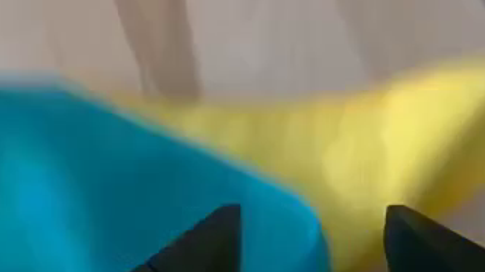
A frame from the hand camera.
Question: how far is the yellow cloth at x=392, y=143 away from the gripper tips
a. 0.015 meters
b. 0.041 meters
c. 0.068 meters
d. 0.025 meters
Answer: b. 0.041 meters

